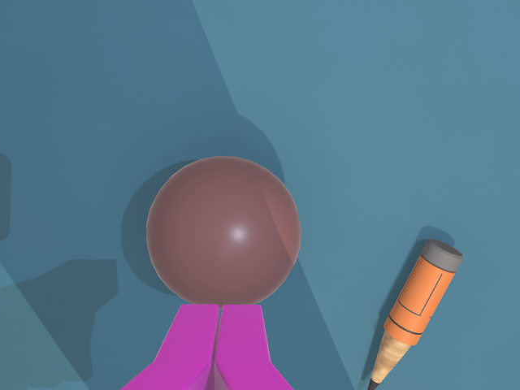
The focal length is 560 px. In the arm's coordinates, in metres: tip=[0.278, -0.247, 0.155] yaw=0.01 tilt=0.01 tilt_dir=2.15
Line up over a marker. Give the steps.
Marker: at (415, 305)
Going straight down, the gripper lands at: (237, 224)
Error right in the picture ≈ 0.082 m
Error up in the picture ≈ -0.056 m
Picture right, in the arm's axes = (cos(yaw), sin(yaw)) = (cos(0.01), sin(0.01)) = (1.000, 0.010)
Picture up, in the arm's axes = (-sin(yaw), cos(yaw)) = (-0.010, 1.000)
Move = error right × picture right + error up × picture up = 0.082 × (1.000, 0.010) + (-0.056) × (-0.010, 1.000) = (0.083, -0.055) m
New position = tip + move = (0.278, -0.247) + (0.083, -0.055) = (0.361, -0.302) m
Length of the move = √(0.083² + (-0.055)²) = 0.100 m
Lined up to begin with (within 0.02 m)? 0.100 ≥ 0.02, so no
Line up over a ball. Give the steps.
Ball: at (223, 232)
Going straight down, the gripper lands at: (237, 224)
Error right in the picture ≈ -0.006 m
Error up in the picture ≈ -0.002 m
Picture right, in the arm's axes = (cos(yaw), sin(yaw)) = (cos(0.01), sin(0.01)) = (1.000, 0.010)
Picture up, in the arm's axes = (-sin(yaw), cos(yaw)) = (-0.010, 1.000)
Move = error right × picture right + error up × picture up = -0.006 × (1.000, 0.010) + (-0.002) × (-0.010, 1.000) = (-0.006, -0.002) m
New position = tip + move = (0.278, -0.247) + (-0.006, -0.002) = (0.272, -0.249) m
Length of the move = √((-0.006)² + (-0.002)²) = 0.006 m
Lined up to begin with (within 0.02 m)? 0.006 < 0.02, so yes
